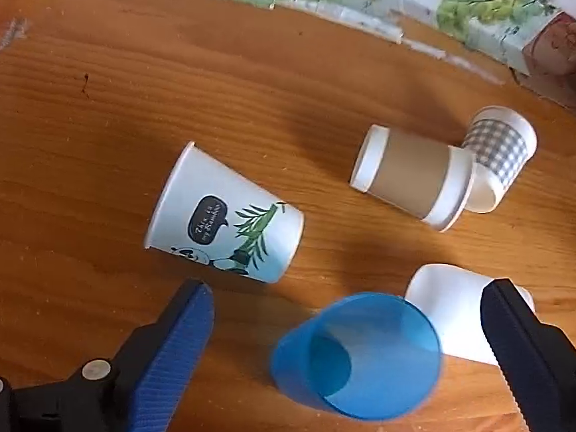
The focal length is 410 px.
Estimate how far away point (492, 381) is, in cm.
29.9
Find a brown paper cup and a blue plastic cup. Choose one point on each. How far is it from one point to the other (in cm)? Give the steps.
Brown paper cup: at (409, 172), depth ≈ 30.0 cm
Blue plastic cup: at (365, 360), depth ≈ 24.7 cm
Gap in the image plane ≈ 12.8 cm
Depth gap = 30.0 - 24.7 = 5.3 cm
Straight-line distance = √(gap in the image plane² + depth gap²) = √(12.8² + 5.3²) = 13.9 cm
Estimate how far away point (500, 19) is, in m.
0.523
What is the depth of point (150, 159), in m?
0.284
